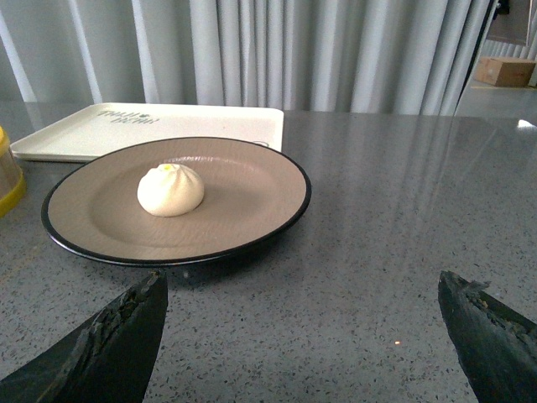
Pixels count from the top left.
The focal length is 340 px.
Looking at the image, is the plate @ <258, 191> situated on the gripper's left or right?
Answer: Going by the photo, left.
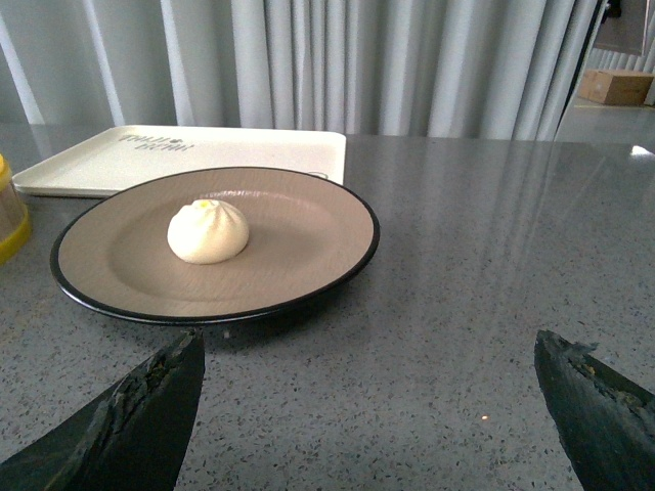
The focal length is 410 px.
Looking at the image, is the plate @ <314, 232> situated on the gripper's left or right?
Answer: Going by the photo, left.
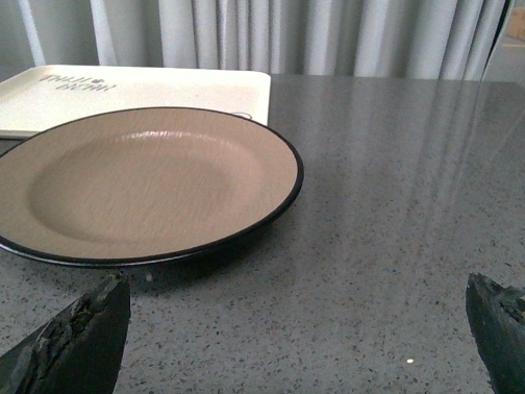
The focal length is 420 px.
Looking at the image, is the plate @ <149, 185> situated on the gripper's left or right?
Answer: Going by the photo, left.
